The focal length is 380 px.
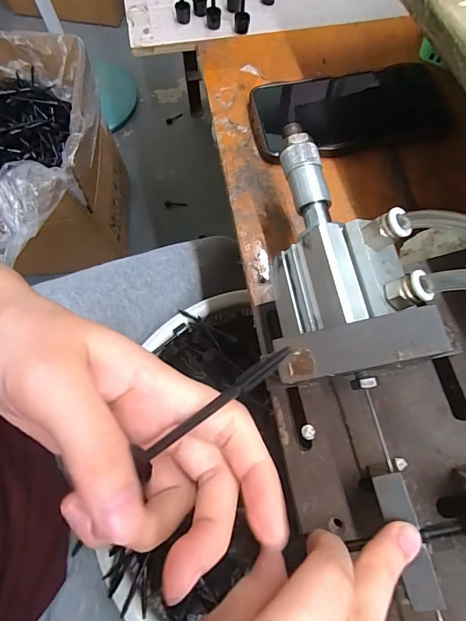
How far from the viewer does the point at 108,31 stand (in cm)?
126.2

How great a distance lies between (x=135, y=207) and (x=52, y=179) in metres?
0.507

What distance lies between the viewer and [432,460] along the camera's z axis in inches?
8.37

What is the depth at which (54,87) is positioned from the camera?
736 mm

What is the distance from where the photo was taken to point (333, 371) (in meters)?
0.166

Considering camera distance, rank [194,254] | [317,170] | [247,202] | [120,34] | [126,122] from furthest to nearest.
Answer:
[120,34], [126,122], [194,254], [247,202], [317,170]

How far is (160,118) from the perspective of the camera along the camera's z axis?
116.1 centimetres

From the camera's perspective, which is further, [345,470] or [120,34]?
[120,34]

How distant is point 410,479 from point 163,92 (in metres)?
1.305

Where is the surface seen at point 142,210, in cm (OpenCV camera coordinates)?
(-26.9, -30.6, 108.1)

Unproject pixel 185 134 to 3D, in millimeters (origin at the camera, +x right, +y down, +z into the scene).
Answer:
(-156, -585, 1160)

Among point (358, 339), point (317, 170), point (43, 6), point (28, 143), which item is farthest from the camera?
point (43, 6)

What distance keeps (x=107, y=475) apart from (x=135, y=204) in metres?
1.042

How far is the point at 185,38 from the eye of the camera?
33.4cm

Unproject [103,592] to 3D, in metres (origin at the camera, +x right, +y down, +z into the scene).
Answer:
(-0.115, 0.241, 0.381)

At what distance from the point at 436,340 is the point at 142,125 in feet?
4.049

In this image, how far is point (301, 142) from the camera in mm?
220

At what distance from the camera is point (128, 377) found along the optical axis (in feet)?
0.489

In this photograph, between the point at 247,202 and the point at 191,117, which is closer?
the point at 247,202

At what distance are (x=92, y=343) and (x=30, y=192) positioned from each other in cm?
53.1

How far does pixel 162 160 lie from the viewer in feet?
3.752

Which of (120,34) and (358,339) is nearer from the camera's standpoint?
(358,339)

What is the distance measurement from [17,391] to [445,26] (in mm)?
255
